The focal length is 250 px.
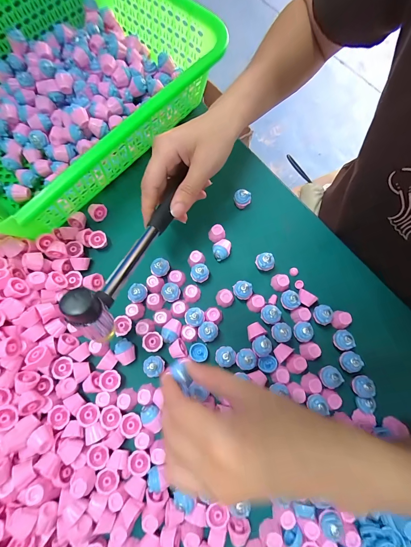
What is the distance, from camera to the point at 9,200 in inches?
12.18

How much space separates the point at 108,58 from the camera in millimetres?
309

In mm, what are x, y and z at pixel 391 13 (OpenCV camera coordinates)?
(175, -245, 237)

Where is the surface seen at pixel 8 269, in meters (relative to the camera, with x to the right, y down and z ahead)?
(-0.204, -0.004, 0.260)

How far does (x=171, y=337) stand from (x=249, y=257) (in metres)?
0.132

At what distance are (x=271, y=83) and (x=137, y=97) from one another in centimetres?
17.2

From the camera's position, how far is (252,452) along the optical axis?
0.141 meters

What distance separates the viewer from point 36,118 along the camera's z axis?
0.986ft

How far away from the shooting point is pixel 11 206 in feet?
1.020

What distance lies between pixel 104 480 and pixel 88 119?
1.246 feet

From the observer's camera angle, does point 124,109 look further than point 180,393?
Yes

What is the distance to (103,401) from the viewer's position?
246mm

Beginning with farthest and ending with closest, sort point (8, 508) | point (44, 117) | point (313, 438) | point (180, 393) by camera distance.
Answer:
point (44, 117)
point (8, 508)
point (180, 393)
point (313, 438)

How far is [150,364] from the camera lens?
24.7 cm

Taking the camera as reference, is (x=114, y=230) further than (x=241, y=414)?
Yes

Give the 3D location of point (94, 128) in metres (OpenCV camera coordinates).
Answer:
(-0.134, -0.175, 0.302)

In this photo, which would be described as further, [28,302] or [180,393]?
[28,302]

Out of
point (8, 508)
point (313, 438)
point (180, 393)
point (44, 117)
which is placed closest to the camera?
point (313, 438)

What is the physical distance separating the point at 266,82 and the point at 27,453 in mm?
444

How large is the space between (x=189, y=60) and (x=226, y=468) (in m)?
0.444

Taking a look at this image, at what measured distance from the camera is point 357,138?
1315mm

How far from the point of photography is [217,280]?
0.294 metres

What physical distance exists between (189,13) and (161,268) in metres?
0.309
